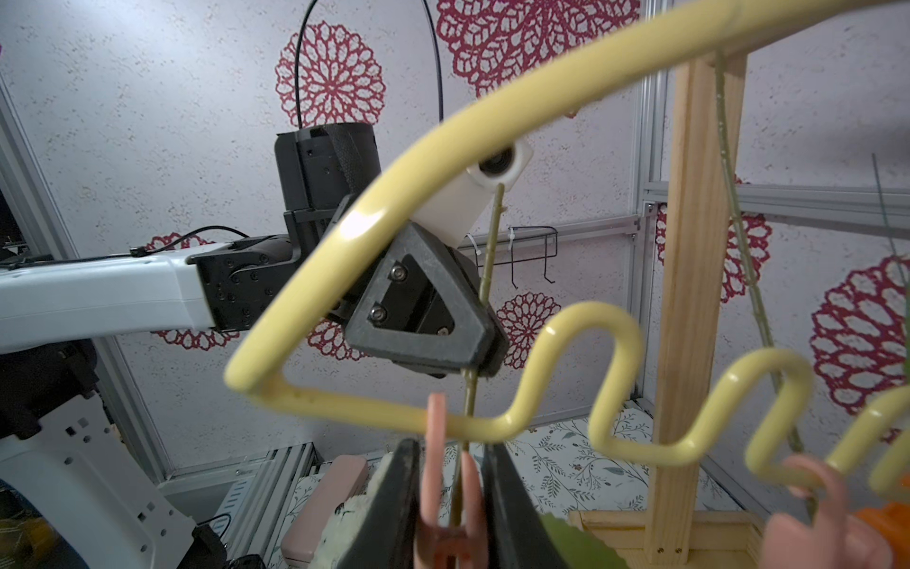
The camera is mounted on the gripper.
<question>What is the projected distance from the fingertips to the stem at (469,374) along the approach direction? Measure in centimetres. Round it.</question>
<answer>4 centimetres</answer>
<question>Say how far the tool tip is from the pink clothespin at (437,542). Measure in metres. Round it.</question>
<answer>0.02 metres</answer>
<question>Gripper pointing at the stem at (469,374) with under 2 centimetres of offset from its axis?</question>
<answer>yes</answer>
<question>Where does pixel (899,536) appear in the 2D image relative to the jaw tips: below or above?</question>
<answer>below</answer>
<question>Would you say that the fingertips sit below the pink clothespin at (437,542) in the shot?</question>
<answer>no</answer>
